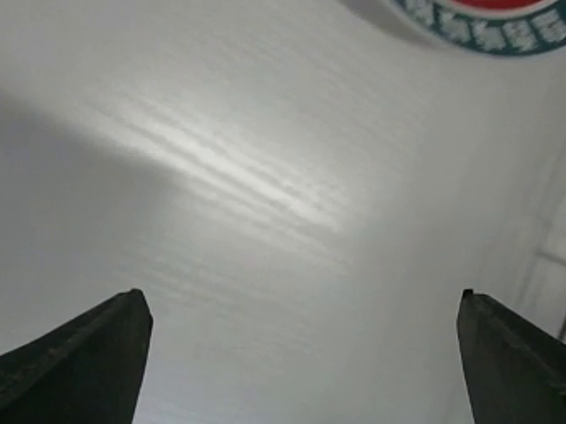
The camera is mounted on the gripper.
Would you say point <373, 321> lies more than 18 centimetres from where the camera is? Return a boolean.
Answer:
True
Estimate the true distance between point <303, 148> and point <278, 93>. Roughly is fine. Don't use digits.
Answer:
Two centimetres.
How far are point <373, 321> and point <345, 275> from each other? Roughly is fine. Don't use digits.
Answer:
Three centimetres.
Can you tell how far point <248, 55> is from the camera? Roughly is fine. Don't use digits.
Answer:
Twenty-four centimetres.
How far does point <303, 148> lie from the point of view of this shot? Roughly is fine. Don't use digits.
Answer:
Twenty-six centimetres.
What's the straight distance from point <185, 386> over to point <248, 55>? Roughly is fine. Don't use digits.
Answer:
Thirteen centimetres.
